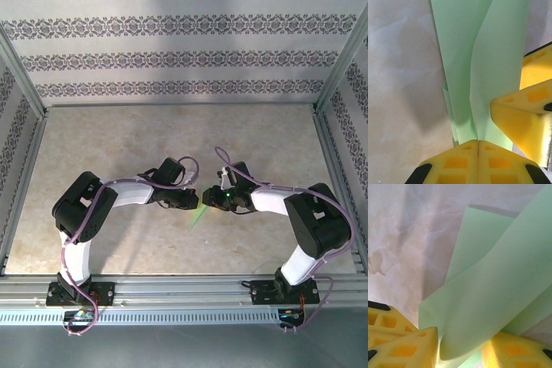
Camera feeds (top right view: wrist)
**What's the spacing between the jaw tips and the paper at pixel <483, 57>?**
0.060 meters

